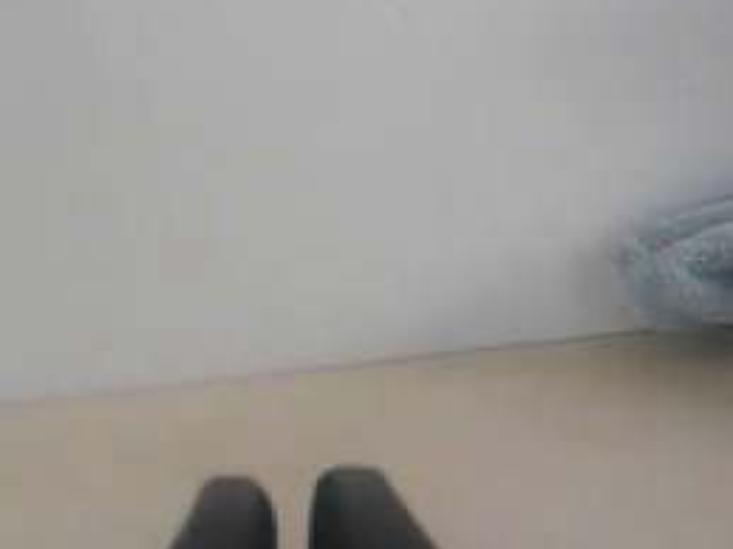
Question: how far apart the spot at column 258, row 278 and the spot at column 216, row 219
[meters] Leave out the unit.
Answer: 0.038

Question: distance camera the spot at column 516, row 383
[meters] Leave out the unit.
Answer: 0.679

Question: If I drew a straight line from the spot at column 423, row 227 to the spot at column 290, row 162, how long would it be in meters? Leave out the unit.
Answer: 0.074

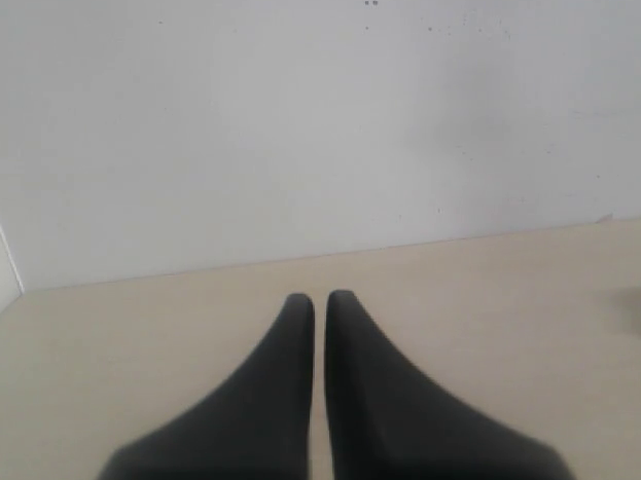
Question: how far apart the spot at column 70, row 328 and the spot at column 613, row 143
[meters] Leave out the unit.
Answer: 0.714

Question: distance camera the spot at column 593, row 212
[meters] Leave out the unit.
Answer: 0.691

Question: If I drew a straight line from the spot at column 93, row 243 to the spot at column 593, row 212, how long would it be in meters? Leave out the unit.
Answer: 0.687

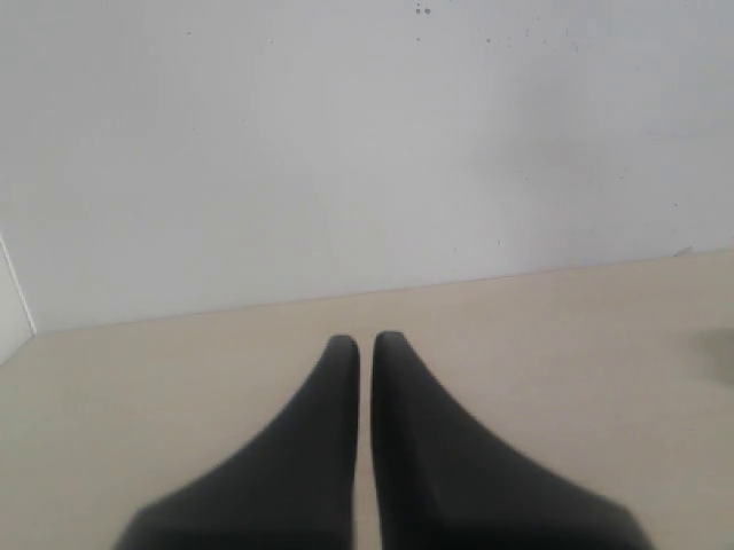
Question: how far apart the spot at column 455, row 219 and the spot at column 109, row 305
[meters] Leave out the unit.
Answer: 0.450

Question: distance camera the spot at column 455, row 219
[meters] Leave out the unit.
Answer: 0.680

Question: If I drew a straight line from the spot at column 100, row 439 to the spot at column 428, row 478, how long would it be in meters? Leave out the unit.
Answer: 0.514

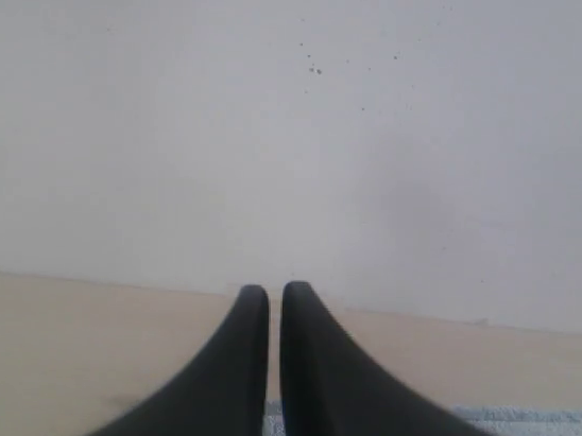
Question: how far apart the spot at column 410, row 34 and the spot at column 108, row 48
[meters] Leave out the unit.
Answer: 0.359

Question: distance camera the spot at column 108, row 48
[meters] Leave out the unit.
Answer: 0.611

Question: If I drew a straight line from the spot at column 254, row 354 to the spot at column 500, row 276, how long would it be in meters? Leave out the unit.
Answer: 0.720

